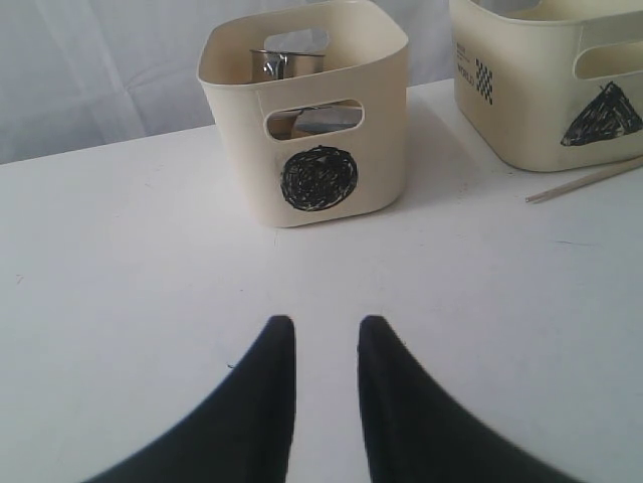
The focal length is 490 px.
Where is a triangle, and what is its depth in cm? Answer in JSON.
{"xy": [610, 118], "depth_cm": 44.5}
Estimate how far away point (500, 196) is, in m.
0.47
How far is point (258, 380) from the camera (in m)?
0.10
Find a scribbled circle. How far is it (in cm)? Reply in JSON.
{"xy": [319, 175], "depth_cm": 43.3}
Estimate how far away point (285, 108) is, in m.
0.39
